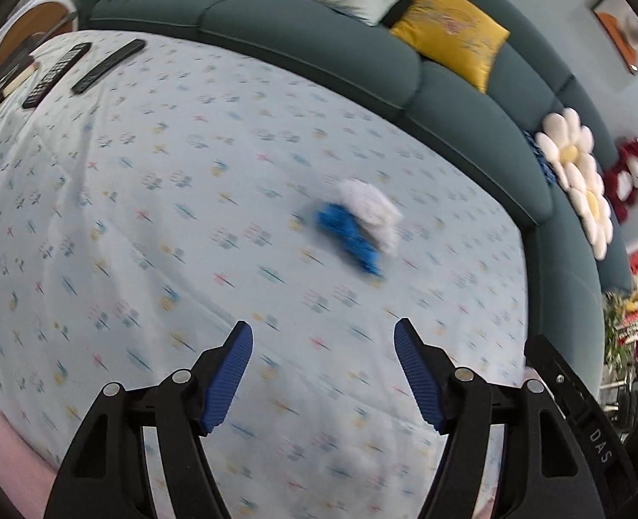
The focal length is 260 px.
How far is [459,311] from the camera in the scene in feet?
0.946

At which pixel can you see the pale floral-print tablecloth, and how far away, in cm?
(158, 197), 21.0 cm

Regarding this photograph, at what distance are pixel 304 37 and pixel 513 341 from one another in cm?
85.4

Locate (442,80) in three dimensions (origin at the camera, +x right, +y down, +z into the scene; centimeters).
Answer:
(41.6, -60.0, 66.6)

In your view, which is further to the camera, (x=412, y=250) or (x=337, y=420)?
(x=412, y=250)

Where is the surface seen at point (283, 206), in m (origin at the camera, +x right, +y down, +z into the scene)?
(-0.035, -0.052, 0.254)

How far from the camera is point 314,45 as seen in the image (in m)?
0.553

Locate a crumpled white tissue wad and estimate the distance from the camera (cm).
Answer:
(369, 208), 22.9 cm

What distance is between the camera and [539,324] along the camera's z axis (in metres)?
0.594

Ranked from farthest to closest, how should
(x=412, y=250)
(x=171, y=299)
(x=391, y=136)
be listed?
(x=391, y=136) → (x=412, y=250) → (x=171, y=299)

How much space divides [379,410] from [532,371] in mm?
352

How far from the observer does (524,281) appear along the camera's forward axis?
0.370m

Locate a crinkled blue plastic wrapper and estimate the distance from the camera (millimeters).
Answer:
(350, 238), 251 millimeters

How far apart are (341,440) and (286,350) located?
0.324ft

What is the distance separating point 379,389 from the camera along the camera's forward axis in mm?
224

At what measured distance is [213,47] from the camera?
11.91 inches

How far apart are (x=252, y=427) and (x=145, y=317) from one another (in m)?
0.123

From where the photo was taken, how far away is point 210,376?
0.076m

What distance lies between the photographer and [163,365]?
169mm

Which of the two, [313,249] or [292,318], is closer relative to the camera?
[292,318]
